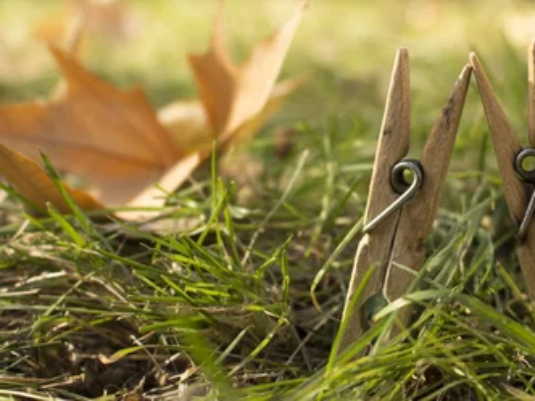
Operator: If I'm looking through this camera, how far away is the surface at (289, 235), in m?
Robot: Somewhere near 0.366 metres.
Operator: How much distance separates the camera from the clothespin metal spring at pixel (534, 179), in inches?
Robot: The clothespin metal spring at pixel (534, 179) sits about 12.1 inches away.
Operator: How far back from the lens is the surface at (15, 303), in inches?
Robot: Estimated at 13.7 inches.
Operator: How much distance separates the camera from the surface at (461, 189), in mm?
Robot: I'd say 409 millimetres.
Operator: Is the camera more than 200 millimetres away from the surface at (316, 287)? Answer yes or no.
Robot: yes
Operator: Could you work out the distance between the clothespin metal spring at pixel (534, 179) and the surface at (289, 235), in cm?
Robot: 8.7 centimetres
